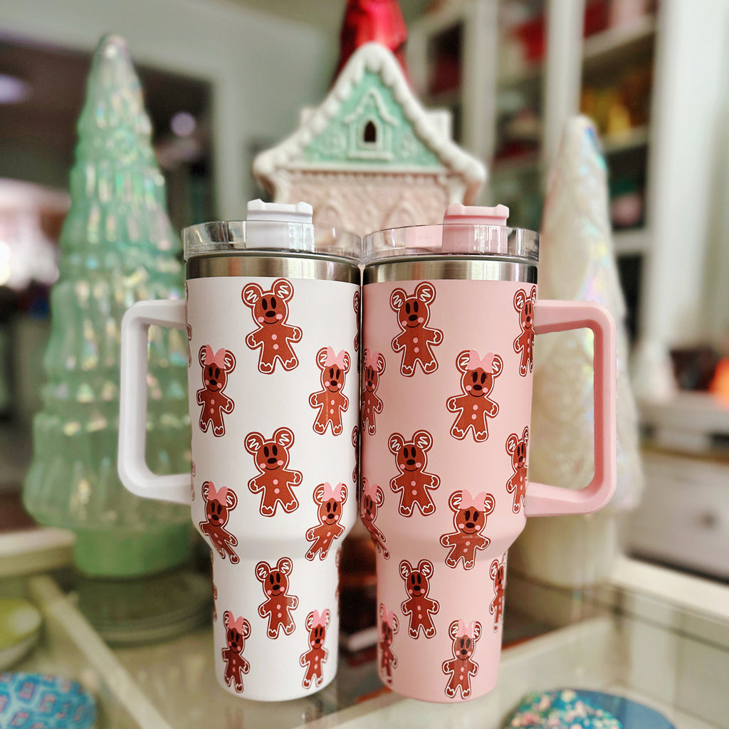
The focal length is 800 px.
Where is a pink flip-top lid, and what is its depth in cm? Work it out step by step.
Location: (455, 238)
Edge pixels: (364, 242), (536, 233)
Apparent size = √((536 - 364)² + (242 - 233)²) = 172 px
Physical size ≈ 9.5 cm
Distance from the camera = focal length · physical size / apparent size = 800 · 9.5 / 172 = 44.2 cm
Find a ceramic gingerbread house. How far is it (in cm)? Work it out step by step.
Location: (371, 152)
Edge pixels: (262, 152), (485, 168)
Apparent size = √((485 - 262)² + (168 - 152)²) = 224 px
Physical size ≈ 16.9 cm
Distance from the camera = focal length · physical size / apparent size = 800 · 16.9 / 224 = 60.4 cm
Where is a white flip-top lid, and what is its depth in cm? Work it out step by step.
Location: (271, 235)
Edge pixels: (182, 232), (359, 238)
Apparent size = √((359 - 182)² + (238 - 232)²) = 177 px
Physical size ≈ 9.6 cm
Distance from the camera = focal length · physical size / apparent size = 800 · 9.6 / 177 = 43.4 cm
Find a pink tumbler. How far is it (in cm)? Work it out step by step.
Location: (458, 438)
Edge pixels: (441, 700), (473, 208)
Apparent size = √((473 - 441)² + (700 - 208)²) = 493 px
Physical size ≈ 27.3 cm
Distance from the camera = focal length · physical size / apparent size = 800 · 27.3 / 493 = 44.3 cm
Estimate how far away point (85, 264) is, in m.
0.601
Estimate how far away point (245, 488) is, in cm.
43.2
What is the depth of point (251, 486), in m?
0.431
